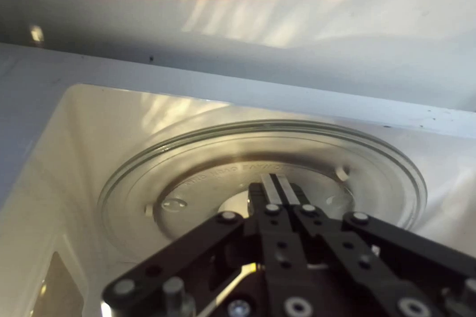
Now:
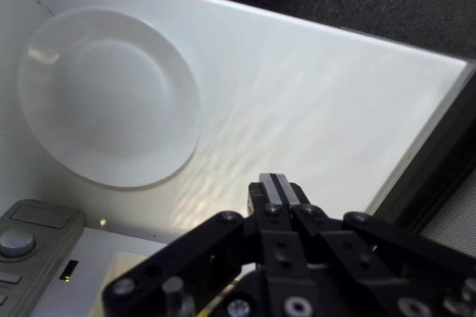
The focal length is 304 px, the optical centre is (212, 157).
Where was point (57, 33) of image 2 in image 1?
out of view
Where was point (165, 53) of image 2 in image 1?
out of view
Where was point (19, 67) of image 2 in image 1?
out of view
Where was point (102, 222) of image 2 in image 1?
[36, 33]
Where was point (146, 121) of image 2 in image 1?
out of view
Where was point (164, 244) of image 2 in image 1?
[173, 69]
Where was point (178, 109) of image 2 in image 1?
out of view
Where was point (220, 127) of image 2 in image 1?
out of view
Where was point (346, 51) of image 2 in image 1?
out of view
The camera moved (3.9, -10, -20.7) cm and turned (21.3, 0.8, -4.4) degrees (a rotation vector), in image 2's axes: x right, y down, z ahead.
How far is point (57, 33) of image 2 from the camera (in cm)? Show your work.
Match in image 1: out of view, so can't triangulate
Depth by eye ≈ 29.1 cm
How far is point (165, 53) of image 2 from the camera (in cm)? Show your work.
Match in image 1: out of view, so can't triangulate
Depth by eye ≈ 30.1 cm
